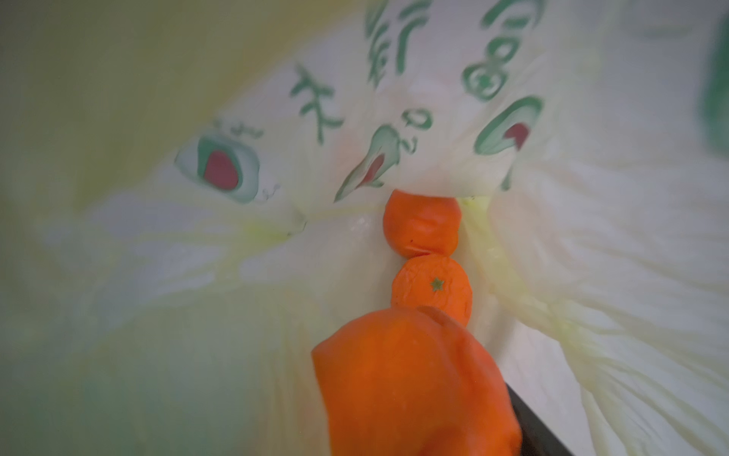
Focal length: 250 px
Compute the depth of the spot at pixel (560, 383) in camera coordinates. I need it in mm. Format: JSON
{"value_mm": 192}

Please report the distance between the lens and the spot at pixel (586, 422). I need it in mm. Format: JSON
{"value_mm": 178}

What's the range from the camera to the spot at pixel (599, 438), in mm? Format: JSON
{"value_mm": 173}

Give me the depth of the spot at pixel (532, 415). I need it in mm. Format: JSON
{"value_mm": 75}

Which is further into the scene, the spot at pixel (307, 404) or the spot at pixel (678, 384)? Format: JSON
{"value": "spot at pixel (678, 384)"}

